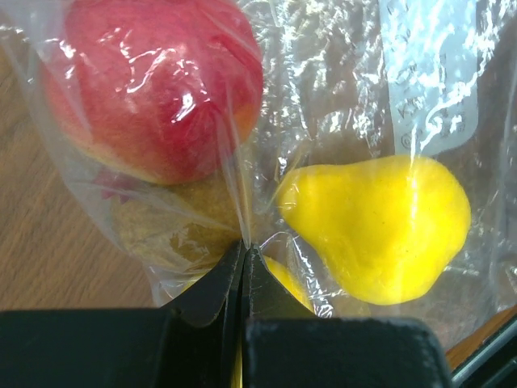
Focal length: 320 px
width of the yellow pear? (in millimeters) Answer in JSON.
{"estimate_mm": 82}
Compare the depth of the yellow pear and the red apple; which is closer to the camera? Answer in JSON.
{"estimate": "red apple"}
